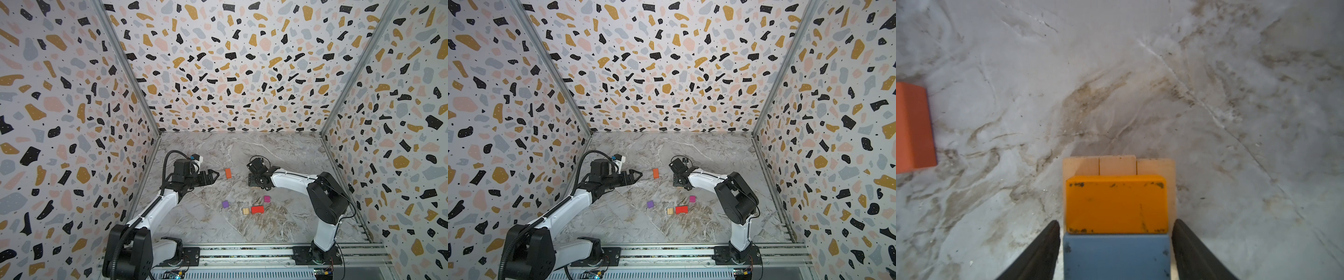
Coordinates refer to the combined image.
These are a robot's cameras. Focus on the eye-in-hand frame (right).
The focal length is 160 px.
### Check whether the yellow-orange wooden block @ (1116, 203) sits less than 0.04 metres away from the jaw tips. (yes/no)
yes

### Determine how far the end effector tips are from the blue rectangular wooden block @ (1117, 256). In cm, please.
Around 1.3 centimetres, I'd say.

